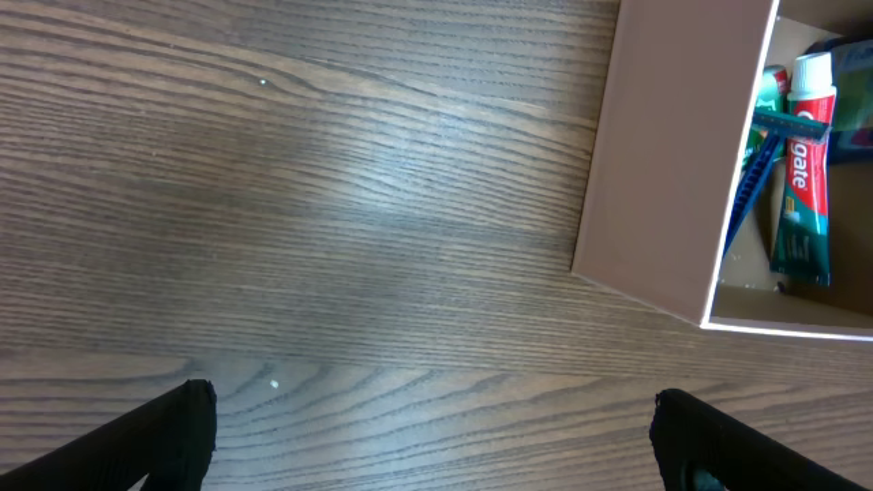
Input: Does pointing the jaws straight at the box @ (696, 47) require an upward or a downward shift in the gripper camera image? Use a full sentence.
Output: In my own camera frame, to point at the box @ (696, 47) I have to go up.
Input: Do I correct left or right to get aligned with the toothpaste tube @ (801, 259)? Use a full sentence.
Output: Relative to my fingers, the toothpaste tube @ (801, 259) is on my right.
Input: Estimate the left/right move needed to align the gripper with the box @ (696, 47). A rough figure will do. Use a full sentence.
Output: The side offset from the fingertips to the box @ (696, 47) works out to 12 centimetres to the right.
